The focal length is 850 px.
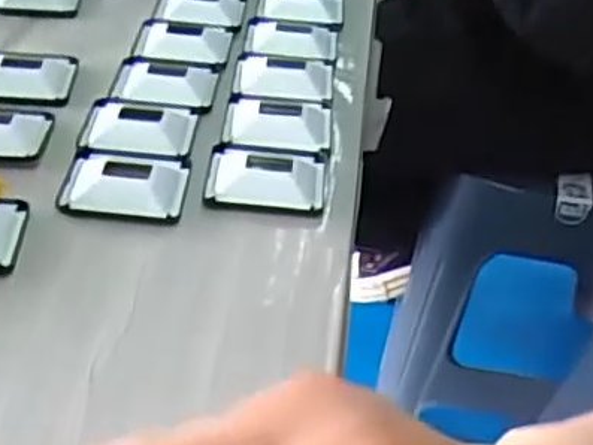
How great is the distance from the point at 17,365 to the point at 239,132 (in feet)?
0.82

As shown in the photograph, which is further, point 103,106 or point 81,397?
point 103,106

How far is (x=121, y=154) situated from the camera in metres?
0.57

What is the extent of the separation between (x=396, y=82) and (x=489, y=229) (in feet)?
0.77

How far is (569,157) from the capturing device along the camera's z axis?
173.9 cm

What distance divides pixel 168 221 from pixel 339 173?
13.0 cm

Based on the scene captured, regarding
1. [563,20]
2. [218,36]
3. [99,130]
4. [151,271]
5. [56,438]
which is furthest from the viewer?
[563,20]

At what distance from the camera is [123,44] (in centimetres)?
73.7

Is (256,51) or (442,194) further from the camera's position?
(442,194)

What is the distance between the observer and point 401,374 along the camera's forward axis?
1269 millimetres

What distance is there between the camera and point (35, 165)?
56.3cm

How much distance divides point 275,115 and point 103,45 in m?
0.21

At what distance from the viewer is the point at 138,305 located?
0.48 metres

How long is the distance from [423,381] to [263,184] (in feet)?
2.55

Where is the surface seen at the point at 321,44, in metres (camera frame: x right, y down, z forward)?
(0.021, -0.148, 0.715)

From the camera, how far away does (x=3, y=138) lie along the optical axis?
556 mm

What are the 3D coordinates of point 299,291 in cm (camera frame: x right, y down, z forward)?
(0.2, 4.2, 51.5)

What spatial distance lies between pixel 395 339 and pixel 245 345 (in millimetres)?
793

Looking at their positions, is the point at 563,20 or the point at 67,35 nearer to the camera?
the point at 67,35

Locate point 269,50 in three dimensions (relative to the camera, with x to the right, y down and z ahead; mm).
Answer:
(-23, -145, 720)

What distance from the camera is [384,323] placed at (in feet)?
4.53

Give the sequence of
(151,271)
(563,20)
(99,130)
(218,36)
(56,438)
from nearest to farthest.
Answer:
(56,438) → (151,271) → (99,130) → (218,36) → (563,20)

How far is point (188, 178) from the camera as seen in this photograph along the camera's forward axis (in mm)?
565
